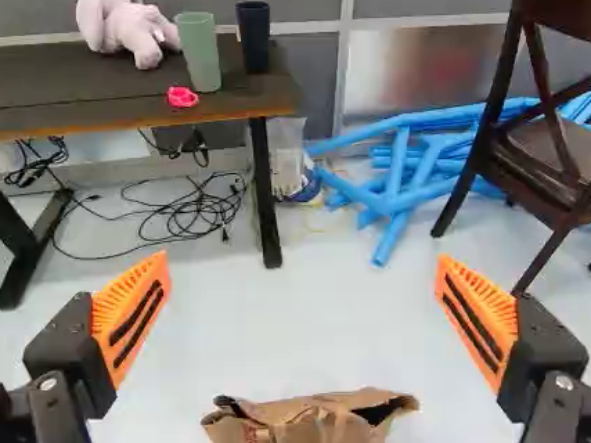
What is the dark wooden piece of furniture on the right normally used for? It is a chair, normally used for sitting on.
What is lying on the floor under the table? Black cables
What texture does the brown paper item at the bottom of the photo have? Crumpled and creased
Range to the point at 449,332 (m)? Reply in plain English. The depth is 1.052 m.
